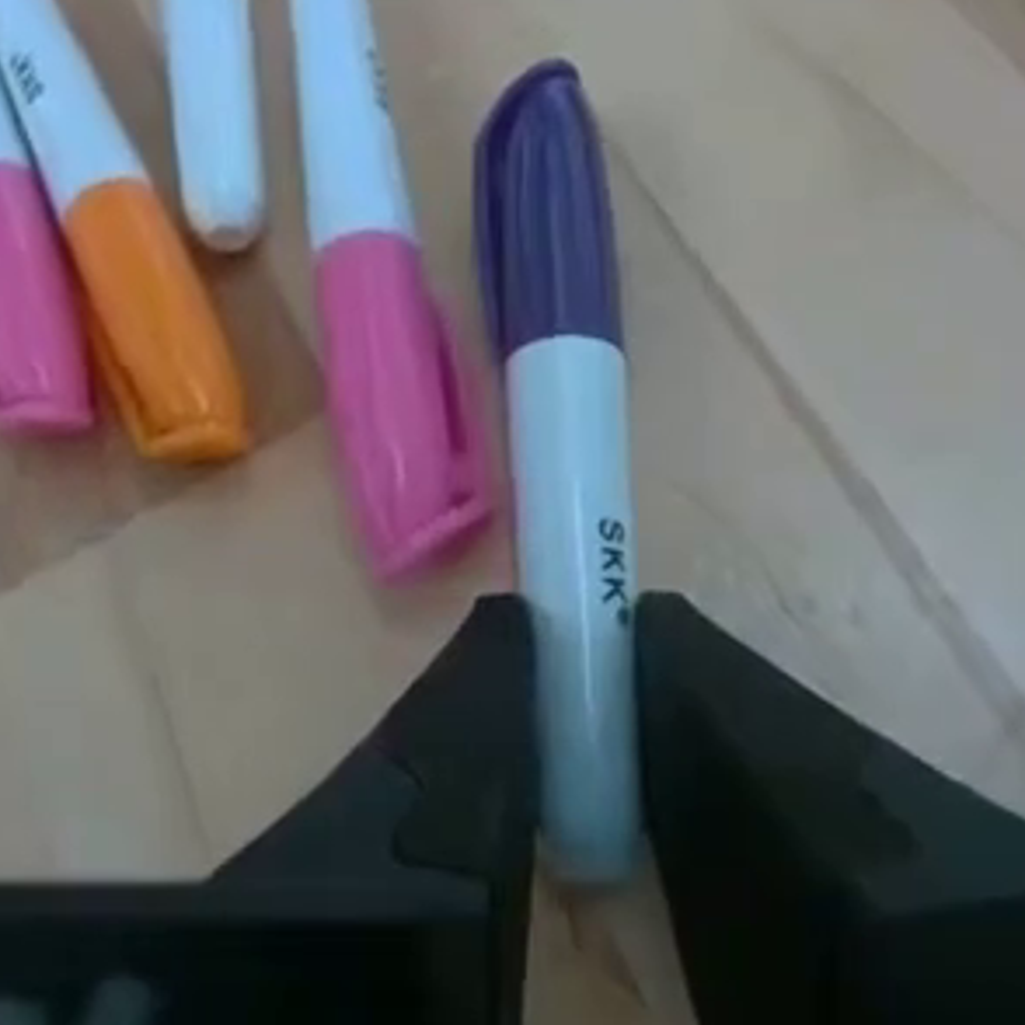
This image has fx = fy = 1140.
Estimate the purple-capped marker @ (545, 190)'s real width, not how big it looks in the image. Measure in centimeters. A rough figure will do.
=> Approximately 1 centimeter
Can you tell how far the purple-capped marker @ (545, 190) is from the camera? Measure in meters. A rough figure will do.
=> Approximately 0.12 meters
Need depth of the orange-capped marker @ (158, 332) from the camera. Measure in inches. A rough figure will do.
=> Approximately 5 inches
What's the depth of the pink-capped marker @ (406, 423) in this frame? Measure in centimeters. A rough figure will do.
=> Approximately 12 centimeters
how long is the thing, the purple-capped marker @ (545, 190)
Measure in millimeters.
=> Approximately 82 millimeters
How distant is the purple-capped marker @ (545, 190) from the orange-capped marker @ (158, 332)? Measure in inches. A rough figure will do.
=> Approximately 2 inches
